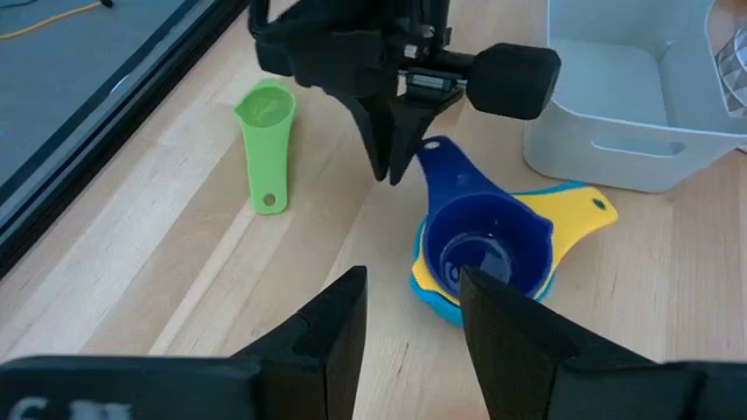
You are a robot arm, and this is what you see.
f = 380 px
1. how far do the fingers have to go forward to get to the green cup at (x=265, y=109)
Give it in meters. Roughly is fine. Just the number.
0.27
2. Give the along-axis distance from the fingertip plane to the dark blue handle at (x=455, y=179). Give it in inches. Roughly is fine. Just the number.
6
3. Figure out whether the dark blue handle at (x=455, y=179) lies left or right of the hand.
right
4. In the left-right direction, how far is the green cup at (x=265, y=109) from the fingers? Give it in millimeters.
left 116
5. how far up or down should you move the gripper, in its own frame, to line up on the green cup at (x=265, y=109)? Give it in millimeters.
up 27
